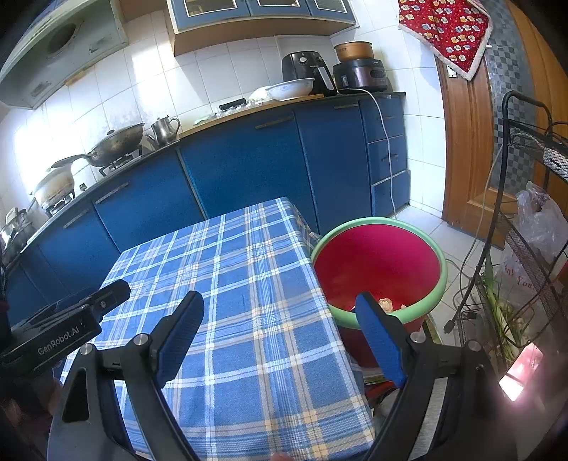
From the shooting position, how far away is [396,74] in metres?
0.907

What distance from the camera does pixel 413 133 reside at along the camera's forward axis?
3.468 feet

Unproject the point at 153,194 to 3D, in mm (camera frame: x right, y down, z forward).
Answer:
(-457, -141, 672)

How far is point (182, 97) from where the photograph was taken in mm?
956

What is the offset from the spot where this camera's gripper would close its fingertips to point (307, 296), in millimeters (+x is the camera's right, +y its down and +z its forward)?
(33, 46, 151)

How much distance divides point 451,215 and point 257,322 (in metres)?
1.308

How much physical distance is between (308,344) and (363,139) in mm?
1047

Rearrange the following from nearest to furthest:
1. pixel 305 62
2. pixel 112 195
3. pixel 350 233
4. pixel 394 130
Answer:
pixel 350 233, pixel 112 195, pixel 305 62, pixel 394 130

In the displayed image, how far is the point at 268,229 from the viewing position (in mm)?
457

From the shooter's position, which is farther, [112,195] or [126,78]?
[126,78]

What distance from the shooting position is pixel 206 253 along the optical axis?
0.444 metres

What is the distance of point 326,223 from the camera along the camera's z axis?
1.086m

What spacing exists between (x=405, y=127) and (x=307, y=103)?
29.33 inches

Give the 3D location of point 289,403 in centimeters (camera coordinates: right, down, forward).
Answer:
(0.8, 16.6, 16.7)

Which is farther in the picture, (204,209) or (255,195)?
(255,195)

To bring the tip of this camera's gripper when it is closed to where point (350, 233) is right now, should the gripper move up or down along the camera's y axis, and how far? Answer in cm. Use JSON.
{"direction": "up", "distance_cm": 3.8}

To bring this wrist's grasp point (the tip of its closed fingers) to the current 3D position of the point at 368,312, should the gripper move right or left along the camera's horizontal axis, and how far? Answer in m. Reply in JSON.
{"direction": "right", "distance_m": 0.041}

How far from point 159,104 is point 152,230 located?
75.9 cm

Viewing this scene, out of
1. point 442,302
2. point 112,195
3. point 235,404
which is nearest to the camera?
point 235,404

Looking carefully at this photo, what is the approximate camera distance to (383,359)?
72 mm

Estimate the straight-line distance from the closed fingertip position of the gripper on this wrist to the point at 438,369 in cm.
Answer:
9.6

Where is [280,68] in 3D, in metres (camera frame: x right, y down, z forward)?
(-0.009, -1.057, 1.099)

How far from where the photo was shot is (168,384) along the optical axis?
20.2cm

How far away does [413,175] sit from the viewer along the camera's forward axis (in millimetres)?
1226

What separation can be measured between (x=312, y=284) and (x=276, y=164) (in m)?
0.648

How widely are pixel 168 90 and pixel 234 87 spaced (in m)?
0.388

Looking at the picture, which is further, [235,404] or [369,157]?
[369,157]
